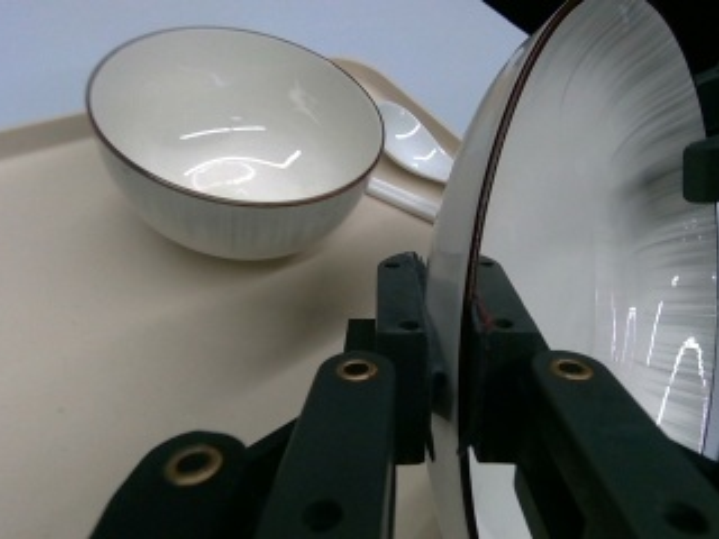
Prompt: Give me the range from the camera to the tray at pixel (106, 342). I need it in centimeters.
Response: 18.9 cm from the camera.

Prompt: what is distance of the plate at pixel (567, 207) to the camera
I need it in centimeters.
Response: I'd say 18.3 cm.

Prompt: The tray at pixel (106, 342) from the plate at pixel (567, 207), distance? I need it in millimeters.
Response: That's roughly 184 mm.

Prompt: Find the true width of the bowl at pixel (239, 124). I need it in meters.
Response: I'd say 0.107 m.

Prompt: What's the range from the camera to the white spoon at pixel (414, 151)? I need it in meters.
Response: It's about 0.297 m away.

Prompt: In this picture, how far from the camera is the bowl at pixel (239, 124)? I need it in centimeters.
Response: That's 24.9 cm.

